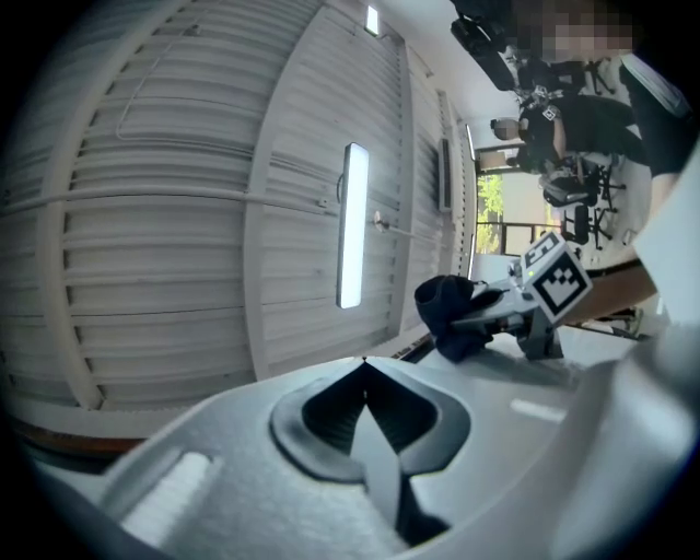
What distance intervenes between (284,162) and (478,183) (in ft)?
17.898

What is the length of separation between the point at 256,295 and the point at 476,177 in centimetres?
606.4

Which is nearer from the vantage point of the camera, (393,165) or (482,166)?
(393,165)

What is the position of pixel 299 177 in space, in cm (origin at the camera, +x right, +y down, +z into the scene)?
(-43.8, -77.6, 109.7)

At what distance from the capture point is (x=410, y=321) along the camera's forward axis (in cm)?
244.4

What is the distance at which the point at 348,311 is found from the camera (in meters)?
1.665

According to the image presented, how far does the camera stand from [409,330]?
229.9 centimetres

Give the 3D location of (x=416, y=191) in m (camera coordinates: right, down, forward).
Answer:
(0.728, -1.099, 1.852)

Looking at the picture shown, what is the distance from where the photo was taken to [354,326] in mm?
1767

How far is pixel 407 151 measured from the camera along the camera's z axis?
5.813 feet

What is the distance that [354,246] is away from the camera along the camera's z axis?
104.2cm

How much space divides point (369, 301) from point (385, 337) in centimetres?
70.0

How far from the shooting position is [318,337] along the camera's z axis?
146.2cm

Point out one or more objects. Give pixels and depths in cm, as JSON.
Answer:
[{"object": "cloth", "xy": [451, 316], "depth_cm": 20.4}]

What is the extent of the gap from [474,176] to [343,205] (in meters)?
5.096

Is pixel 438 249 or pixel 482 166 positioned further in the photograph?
pixel 482 166

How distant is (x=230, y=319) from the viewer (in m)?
0.938

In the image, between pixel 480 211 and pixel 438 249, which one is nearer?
pixel 438 249
